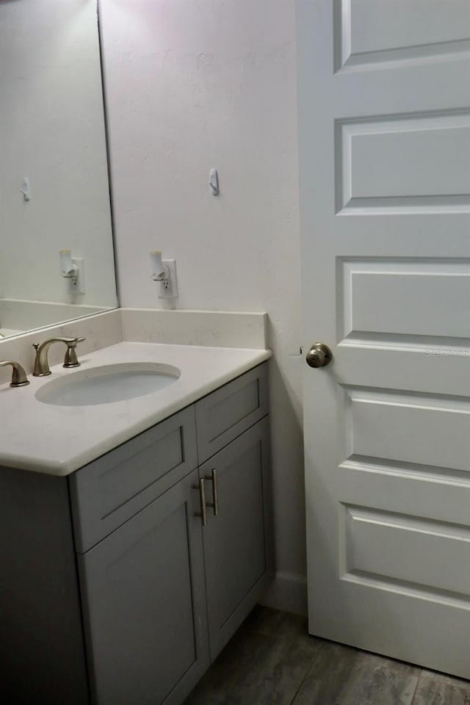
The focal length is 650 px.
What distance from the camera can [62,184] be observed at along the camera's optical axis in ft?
6.73

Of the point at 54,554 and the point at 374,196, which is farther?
the point at 374,196

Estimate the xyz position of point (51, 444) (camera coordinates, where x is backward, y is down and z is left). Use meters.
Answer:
(-1.30, 0.18, 0.37)

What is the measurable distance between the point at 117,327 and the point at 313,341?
743 mm

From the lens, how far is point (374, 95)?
5.30ft

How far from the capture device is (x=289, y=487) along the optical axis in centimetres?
211

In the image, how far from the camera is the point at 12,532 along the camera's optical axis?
135cm

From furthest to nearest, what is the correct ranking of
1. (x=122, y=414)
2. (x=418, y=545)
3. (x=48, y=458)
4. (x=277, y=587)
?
(x=277, y=587) > (x=418, y=545) > (x=122, y=414) > (x=48, y=458)

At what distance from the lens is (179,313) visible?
2.13 meters

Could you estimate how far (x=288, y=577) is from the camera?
2.17m

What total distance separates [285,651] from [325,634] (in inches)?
5.4

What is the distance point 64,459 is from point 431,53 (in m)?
1.25

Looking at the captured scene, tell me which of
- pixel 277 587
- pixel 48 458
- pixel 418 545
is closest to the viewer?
pixel 48 458

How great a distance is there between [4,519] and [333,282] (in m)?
1.01

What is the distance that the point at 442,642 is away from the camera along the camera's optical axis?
1.84 m

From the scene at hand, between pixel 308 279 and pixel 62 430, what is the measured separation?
79 cm

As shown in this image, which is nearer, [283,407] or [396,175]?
[396,175]

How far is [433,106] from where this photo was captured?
1554 millimetres

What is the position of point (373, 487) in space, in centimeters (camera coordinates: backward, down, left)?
(-183, 38, -39)

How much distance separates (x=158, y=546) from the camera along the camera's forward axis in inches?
59.7

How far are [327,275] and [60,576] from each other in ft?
3.29

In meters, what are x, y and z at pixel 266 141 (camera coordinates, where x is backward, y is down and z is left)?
(-1.90, -0.62, -0.09)
